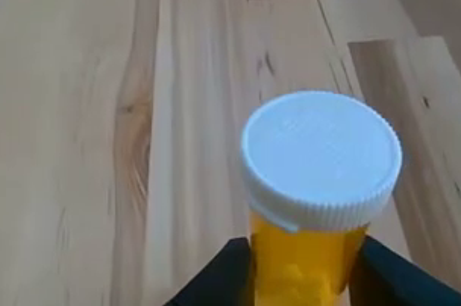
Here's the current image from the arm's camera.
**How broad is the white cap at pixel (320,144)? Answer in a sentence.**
It's about 0.025 m across.

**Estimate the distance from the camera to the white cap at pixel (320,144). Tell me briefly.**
Roughly 0.080 m from the viewpoint.

